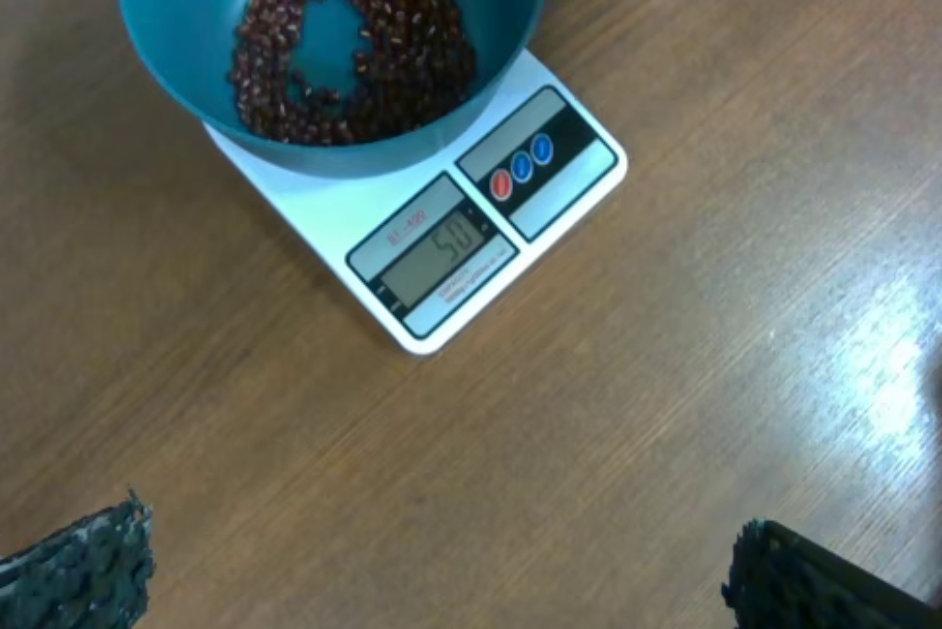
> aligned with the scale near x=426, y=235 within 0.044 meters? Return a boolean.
true
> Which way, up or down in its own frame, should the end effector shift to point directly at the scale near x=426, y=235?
down
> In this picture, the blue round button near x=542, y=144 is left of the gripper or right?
right
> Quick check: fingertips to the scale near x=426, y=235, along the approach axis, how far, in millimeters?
229 millimeters
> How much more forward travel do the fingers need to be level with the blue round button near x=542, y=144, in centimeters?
26.1 centimeters
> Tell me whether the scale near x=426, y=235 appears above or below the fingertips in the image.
above
